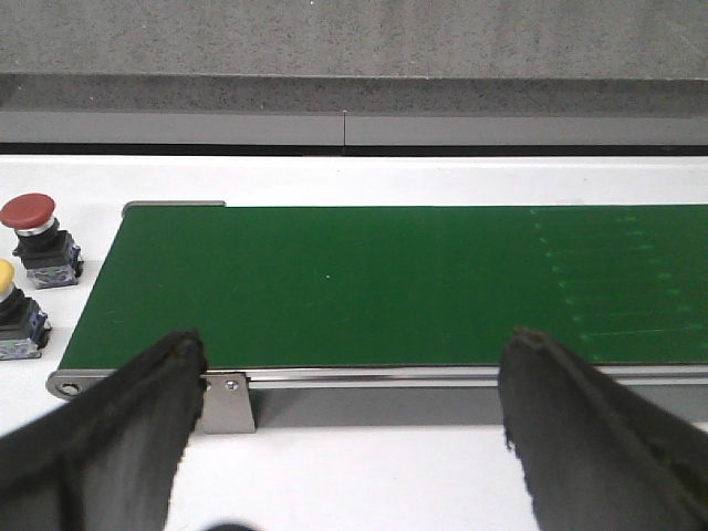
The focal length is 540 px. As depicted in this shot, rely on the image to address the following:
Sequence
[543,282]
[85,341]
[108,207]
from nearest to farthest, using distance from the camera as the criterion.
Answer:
[85,341], [543,282], [108,207]

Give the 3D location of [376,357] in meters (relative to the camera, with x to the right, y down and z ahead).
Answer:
(0.013, 0.068, 0.317)

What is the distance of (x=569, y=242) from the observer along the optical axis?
1.285 ft

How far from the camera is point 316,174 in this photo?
555 mm

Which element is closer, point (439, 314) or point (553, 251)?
point (439, 314)

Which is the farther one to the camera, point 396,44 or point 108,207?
point 396,44

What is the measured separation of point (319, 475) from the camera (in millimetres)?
338

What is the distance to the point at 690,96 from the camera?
57.9cm

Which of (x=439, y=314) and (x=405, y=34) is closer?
(x=439, y=314)

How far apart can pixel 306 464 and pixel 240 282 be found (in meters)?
0.12

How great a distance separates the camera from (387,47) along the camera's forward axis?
563 millimetres

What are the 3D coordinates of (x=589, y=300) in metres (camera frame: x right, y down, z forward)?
(0.152, 0.038, 0.355)

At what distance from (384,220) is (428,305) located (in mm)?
85

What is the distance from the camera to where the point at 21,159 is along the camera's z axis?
21.71 inches

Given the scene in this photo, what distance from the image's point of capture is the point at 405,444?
355mm

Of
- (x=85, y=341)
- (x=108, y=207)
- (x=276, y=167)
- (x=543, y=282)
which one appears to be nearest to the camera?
(x=85, y=341)

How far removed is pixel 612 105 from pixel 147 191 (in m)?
0.49

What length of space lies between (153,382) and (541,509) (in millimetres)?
72

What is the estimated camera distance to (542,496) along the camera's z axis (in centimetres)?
9.9

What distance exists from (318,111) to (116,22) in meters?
0.22

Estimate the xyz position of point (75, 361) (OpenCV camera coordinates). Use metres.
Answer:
(-0.158, 0.068, 0.309)

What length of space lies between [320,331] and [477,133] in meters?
0.35

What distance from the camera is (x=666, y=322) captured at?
34.5 centimetres
